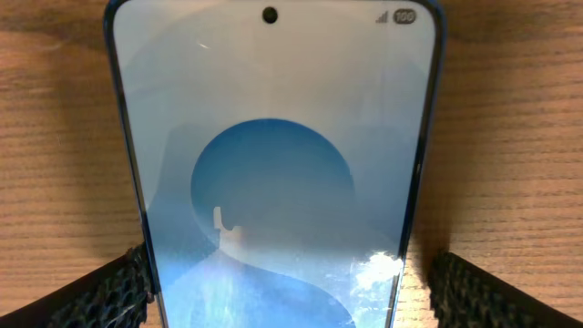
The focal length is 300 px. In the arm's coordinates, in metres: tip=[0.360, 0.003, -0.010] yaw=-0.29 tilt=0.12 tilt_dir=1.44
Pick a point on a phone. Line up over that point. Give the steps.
Phone: at (276, 90)
Where the gripper would land: (290, 268)
Gap right in the image: about -0.003 m
Gap up in the image: about 0.056 m
Image right, in the arm's axes = (cos(yaw), sin(yaw)) = (cos(-0.29), sin(-0.29)) = (0.958, -0.286)
Image up, in the arm's axes = (-sin(yaw), cos(yaw)) = (0.286, 0.958)
Move = gap right * image right + gap up * image up = -0.003 * (0.958, -0.286) + 0.056 * (0.286, 0.958) = (0.013, 0.055) m
Target = tip + move = (0.360, 0.003) + (0.013, 0.055) = (0.373, 0.058) m
Length of the move = sqrt(0.013^2 + 0.055^2) = 0.057 m
Lined up to begin with (within 0.02 m)? 0.057 >= 0.02, so no
